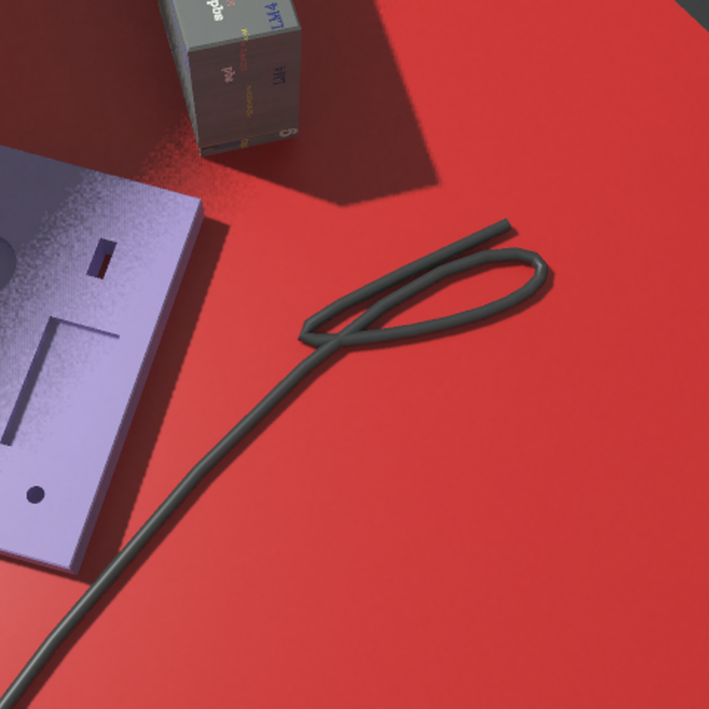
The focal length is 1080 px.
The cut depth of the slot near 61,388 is 0.3 centimeters.
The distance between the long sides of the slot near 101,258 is 0.5 centimeters.
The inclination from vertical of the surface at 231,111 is 0 deg.
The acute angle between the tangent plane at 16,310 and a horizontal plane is 0 deg.
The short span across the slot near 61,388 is 2.1 centimeters.
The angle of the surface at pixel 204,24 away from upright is 90 deg.
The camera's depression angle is 70 deg.
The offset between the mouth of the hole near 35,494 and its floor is 0.5 centimeters.
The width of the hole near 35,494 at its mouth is 0.5 centimeters.
